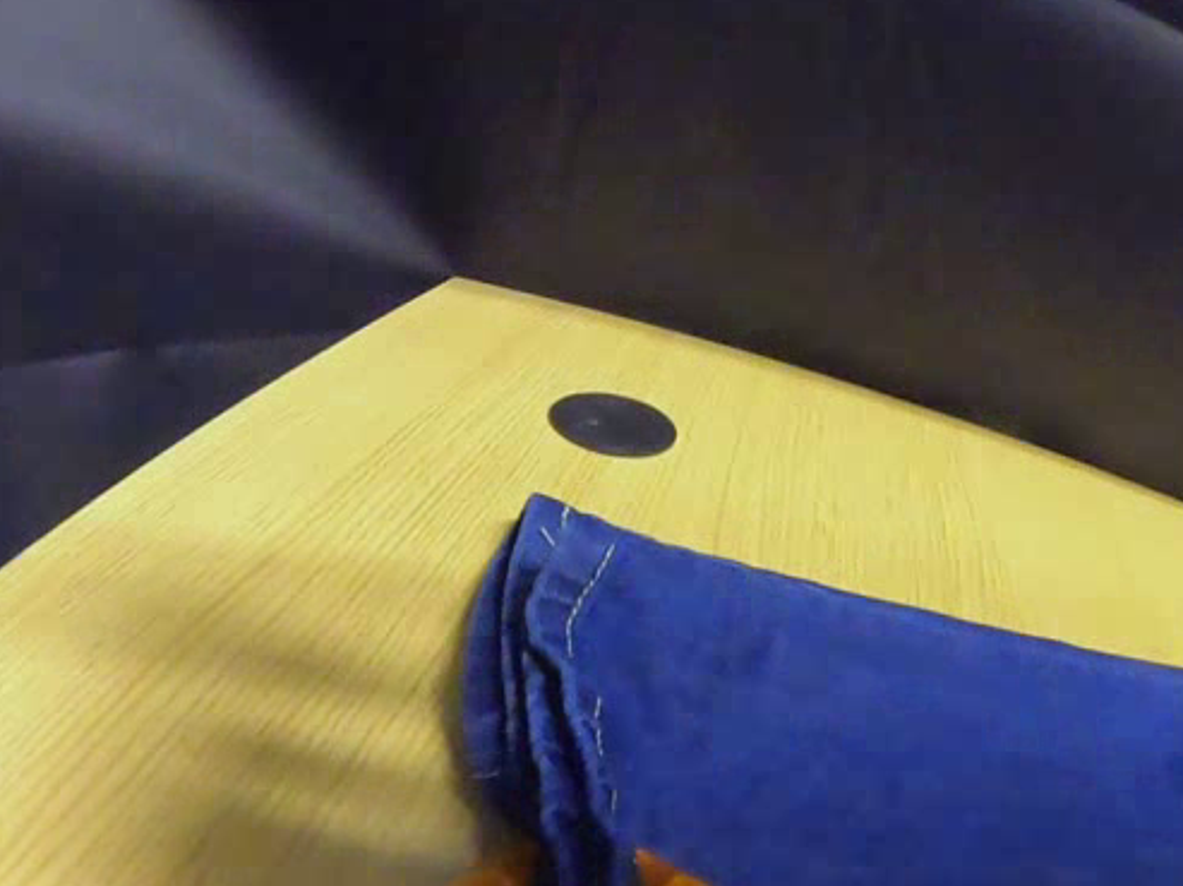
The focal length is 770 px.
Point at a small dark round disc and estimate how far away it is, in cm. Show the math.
Location: (610, 421)
Endpoints: (547, 419), (676, 432)
Span in the image = sqrt((676 - 547)^2 + (432 - 419)^2) = 130 px
Physical span: about 5.6 cm
Depth = focal length * physical span / span in the image = 770 * 5.6 / 130 = 33.2 cm
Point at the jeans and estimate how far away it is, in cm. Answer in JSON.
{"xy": [985, 791], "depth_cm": 17.8}
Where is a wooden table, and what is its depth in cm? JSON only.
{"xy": [94, 740], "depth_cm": 15.1}
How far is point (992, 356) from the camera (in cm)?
34.2
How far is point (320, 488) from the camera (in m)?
0.255
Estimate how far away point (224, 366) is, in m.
0.380
